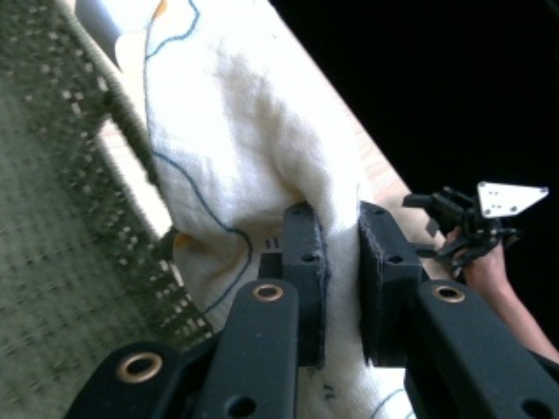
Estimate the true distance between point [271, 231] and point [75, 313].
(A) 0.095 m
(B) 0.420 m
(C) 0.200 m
C
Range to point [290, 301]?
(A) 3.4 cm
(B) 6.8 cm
B
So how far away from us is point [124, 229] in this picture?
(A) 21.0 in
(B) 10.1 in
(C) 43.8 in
B
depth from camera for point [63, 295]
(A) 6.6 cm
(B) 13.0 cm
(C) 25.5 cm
C
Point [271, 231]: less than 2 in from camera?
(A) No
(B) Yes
A
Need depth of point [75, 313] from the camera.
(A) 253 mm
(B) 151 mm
A
